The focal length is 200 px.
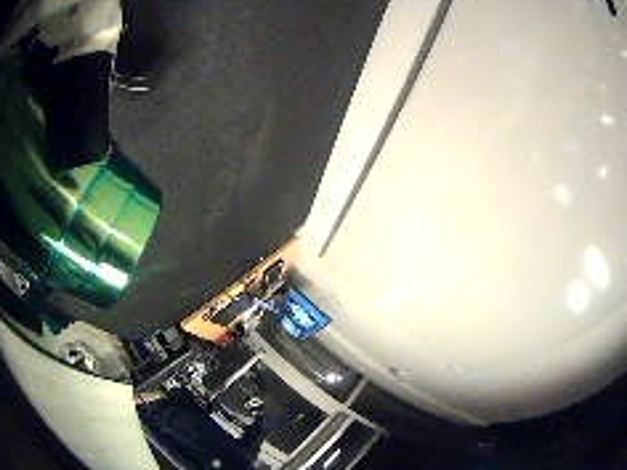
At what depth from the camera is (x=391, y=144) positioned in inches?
21.50

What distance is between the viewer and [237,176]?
1.313 feet

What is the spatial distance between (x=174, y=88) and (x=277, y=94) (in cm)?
19.6

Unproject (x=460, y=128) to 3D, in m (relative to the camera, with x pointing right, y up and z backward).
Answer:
(0.392, 0.264, -0.398)

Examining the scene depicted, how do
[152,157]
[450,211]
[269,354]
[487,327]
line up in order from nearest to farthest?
[152,157], [450,211], [487,327], [269,354]

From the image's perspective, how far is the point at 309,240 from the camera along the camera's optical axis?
101.0cm

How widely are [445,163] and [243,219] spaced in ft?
1.909

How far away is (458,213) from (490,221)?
0.347 ft

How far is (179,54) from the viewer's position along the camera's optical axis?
157mm

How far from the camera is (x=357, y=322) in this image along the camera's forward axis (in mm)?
1275

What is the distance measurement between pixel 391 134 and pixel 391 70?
191 millimetres

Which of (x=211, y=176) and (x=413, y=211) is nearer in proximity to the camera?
(x=211, y=176)

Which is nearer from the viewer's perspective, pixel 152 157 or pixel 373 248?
pixel 152 157

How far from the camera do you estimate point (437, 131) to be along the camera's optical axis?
17.40 inches

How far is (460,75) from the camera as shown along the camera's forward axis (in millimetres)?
313

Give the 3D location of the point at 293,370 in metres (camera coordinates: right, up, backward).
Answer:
(-0.234, -1.470, -2.023)

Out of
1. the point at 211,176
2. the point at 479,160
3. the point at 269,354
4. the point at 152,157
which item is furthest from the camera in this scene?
the point at 269,354

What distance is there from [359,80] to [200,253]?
650 millimetres

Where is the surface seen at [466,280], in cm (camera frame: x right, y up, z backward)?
(55.4, -19.6, -63.3)

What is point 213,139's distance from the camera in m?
0.296

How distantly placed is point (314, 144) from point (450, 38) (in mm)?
479

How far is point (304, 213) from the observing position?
83.3 cm

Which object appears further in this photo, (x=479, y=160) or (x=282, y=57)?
(x=479, y=160)
